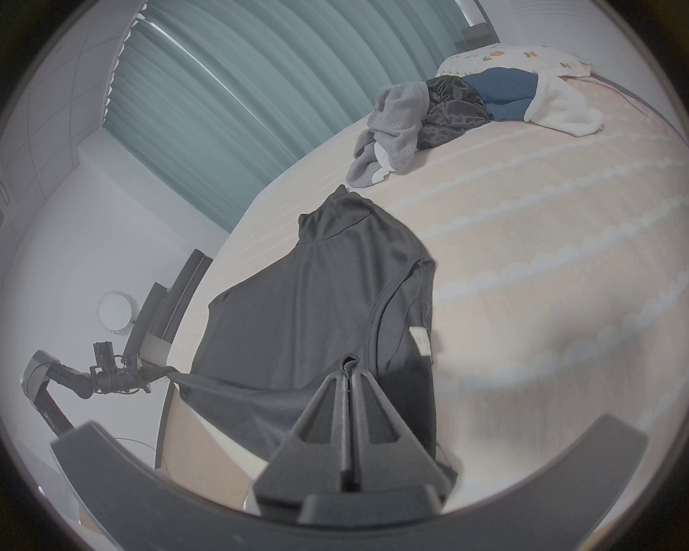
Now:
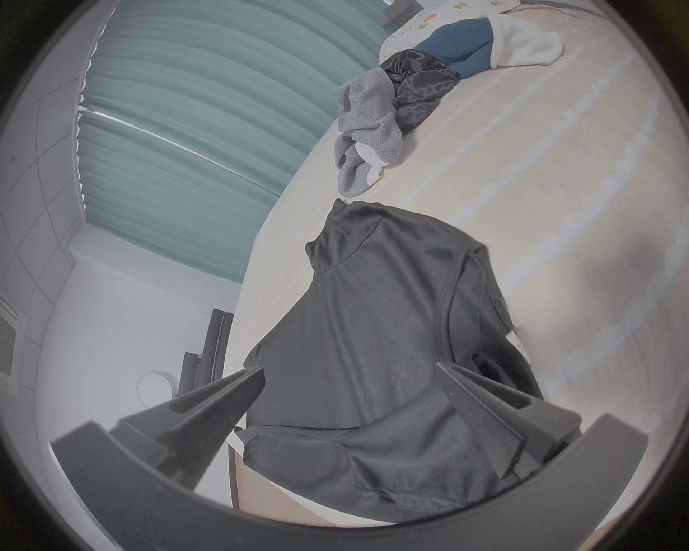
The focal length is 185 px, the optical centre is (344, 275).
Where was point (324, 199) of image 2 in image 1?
[332, 180]
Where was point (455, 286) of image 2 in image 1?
[400, 284]
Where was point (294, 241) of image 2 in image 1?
[292, 208]
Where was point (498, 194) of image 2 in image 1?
[466, 226]
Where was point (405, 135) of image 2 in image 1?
[420, 151]
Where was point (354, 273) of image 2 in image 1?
[329, 251]
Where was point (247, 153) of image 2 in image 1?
[280, 111]
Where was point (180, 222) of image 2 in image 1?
[192, 155]
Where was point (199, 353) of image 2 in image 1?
[168, 287]
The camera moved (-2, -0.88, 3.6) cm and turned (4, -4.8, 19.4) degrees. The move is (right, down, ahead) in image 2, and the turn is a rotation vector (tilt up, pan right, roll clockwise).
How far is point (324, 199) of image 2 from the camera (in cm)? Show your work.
Same point in image 1: (332, 180)
Lens distortion: small
Without the rotation = (332, 180) rotated by (-4, 4.8, -19.4) degrees = (320, 203)
Parallax in x = 320 − 324 = -4 px, too small to triangulate
Depth by eye ≈ 46.1 cm
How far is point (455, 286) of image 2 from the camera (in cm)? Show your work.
Same point in image 1: (400, 284)
Lens distortion: too large to triangulate
Depth by eye ≈ 14.1 cm
